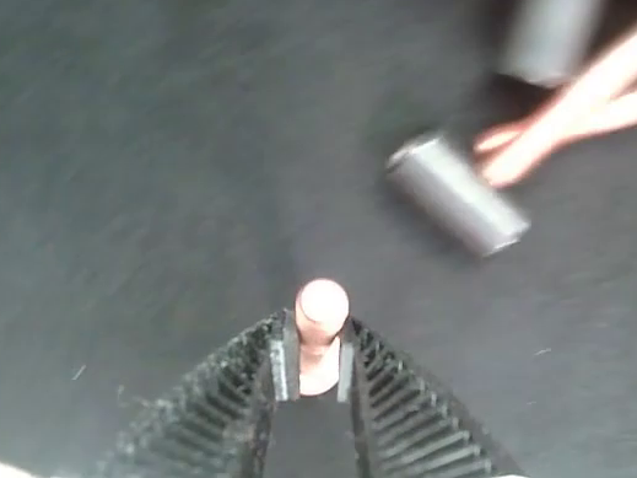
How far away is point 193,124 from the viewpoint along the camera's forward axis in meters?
0.17

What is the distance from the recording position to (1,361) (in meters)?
0.21

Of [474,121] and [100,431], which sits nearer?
[474,121]

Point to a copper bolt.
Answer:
[323, 305]

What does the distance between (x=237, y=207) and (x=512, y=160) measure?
0.09 m

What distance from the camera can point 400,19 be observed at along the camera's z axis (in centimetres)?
15.7

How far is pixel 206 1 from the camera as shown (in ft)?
0.53

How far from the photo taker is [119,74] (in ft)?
0.56

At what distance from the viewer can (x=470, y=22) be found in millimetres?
155

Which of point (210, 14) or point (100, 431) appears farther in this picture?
point (100, 431)

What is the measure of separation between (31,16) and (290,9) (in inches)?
3.04

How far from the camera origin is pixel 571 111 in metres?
0.15

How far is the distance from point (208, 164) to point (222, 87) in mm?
24

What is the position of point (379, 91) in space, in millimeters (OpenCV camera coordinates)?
(18, -43, 164)

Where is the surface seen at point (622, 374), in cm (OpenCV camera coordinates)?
(10.2, 4.5, 18.5)

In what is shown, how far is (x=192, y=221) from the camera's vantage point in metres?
0.18

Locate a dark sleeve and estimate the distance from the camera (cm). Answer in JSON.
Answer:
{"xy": [452, 195], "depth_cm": 15.7}

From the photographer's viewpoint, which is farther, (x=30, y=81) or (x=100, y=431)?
(x=100, y=431)

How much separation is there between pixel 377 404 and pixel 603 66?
107mm
